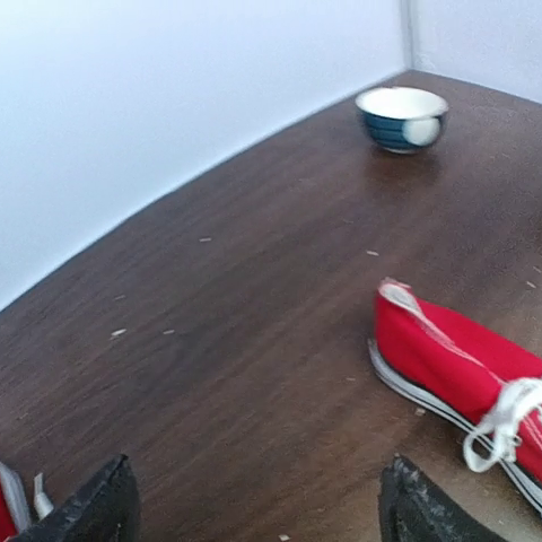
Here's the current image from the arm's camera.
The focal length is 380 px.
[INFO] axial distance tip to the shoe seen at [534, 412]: 54 mm
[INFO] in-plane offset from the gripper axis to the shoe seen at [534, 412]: 149 mm right and 43 mm down
